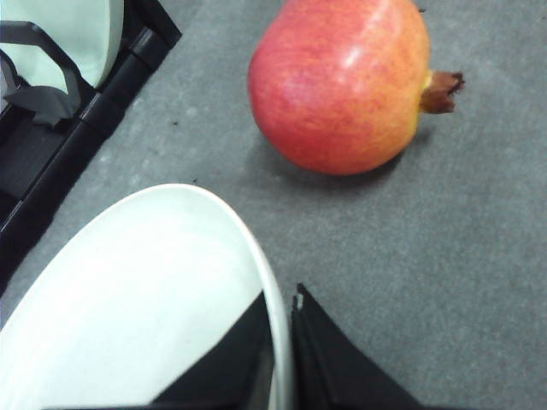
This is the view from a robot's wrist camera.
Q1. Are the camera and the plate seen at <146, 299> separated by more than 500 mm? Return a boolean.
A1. False

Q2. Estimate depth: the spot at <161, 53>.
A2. 306 mm.

